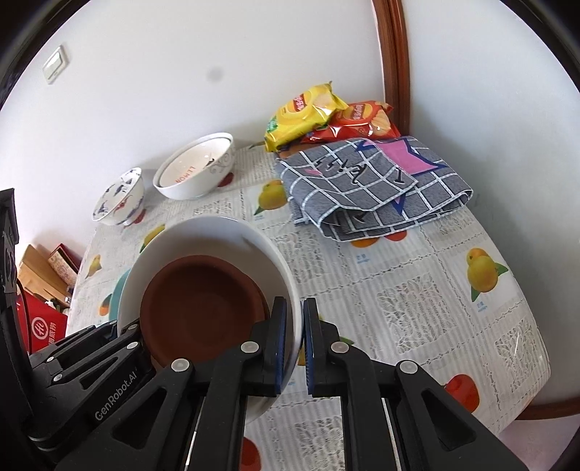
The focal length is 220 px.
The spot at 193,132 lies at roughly 46.6 centimetres from the camera.
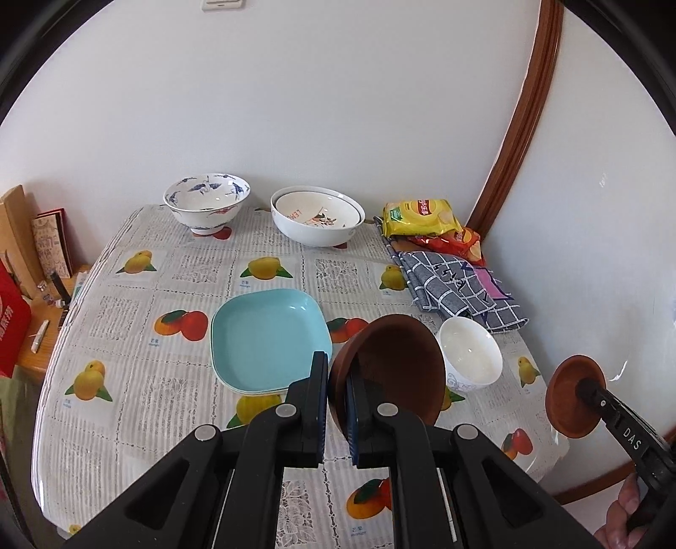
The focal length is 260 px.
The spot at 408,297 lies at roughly 47.2 centimetres from the camera.
